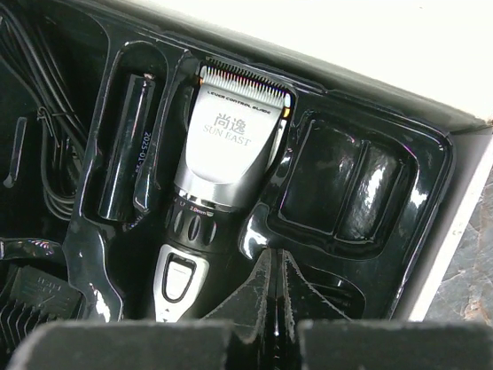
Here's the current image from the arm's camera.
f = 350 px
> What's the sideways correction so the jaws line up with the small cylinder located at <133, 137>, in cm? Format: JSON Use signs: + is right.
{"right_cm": -6.2}
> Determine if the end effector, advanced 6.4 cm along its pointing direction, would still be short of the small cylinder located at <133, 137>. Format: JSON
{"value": false}
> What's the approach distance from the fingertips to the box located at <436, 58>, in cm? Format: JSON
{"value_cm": 3.8}
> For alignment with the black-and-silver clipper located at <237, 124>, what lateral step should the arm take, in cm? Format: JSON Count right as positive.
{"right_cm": -1.8}
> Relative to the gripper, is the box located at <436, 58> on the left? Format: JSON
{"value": false}
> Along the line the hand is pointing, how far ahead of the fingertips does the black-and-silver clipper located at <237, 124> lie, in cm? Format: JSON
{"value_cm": 4.6}
